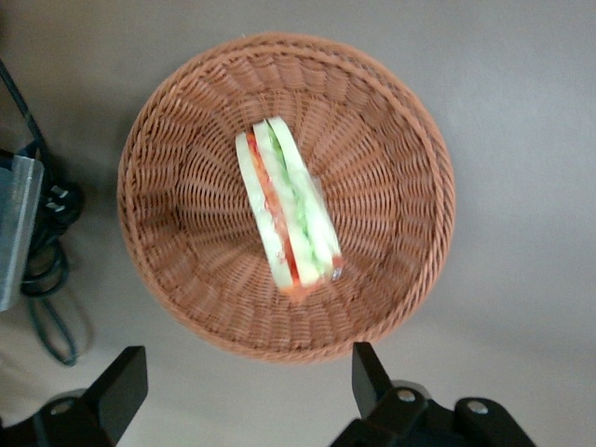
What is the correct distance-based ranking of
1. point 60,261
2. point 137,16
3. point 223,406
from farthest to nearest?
point 223,406 > point 60,261 > point 137,16

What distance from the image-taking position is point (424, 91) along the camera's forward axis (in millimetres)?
324

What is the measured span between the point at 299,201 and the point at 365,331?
0.150 metres

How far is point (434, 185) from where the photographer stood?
0.977 feet

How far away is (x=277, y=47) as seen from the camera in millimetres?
272

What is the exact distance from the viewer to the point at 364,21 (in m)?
0.312

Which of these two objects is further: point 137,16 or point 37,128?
point 37,128

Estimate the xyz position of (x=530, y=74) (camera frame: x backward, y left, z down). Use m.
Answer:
(-0.314, -0.201, -0.135)

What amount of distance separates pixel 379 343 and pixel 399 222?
0.145 metres

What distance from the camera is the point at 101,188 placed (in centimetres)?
37.5

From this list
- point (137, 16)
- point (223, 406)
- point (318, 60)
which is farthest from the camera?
point (223, 406)

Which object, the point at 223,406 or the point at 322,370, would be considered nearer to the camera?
the point at 322,370

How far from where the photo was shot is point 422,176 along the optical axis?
0.304m

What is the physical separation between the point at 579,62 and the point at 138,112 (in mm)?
400

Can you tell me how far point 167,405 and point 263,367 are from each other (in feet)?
0.463

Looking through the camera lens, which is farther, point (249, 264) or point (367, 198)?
point (249, 264)

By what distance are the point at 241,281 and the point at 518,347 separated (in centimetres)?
30.9

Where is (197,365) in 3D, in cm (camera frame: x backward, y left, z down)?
(-43.1, 12.3, 16.4)

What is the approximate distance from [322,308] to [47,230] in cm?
29.1

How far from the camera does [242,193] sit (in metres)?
0.353

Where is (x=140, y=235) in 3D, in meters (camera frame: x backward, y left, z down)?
(-0.336, 0.150, 0.006)

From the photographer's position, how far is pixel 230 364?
0.427 metres

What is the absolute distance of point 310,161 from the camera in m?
0.334
